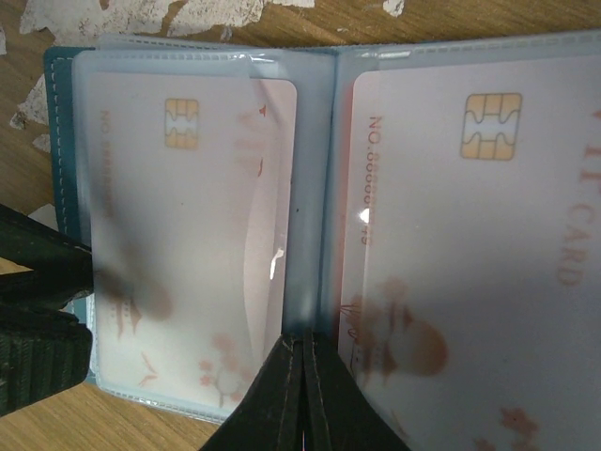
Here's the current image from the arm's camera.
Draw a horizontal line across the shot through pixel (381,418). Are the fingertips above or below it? above
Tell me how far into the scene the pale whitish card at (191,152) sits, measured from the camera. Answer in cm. 8.6
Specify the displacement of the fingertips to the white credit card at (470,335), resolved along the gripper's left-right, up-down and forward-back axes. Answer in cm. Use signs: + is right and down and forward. +3.3, -2.1, -1.7
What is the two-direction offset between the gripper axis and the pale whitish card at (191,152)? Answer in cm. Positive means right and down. -2.6, -4.9
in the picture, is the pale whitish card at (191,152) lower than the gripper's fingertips no
